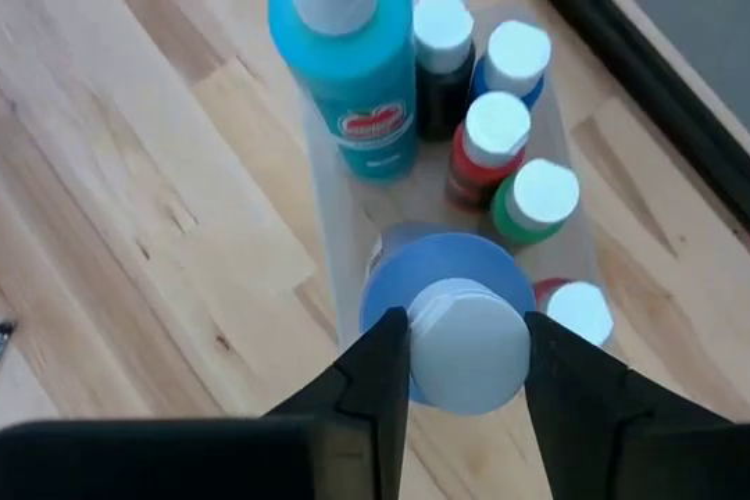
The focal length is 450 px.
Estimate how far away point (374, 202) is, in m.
0.29
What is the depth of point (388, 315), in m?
0.10
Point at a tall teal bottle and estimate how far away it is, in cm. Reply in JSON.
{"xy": [343, 40], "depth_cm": 14.8}
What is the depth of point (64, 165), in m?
0.29
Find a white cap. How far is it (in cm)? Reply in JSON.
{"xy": [497, 118], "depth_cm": 18.7}
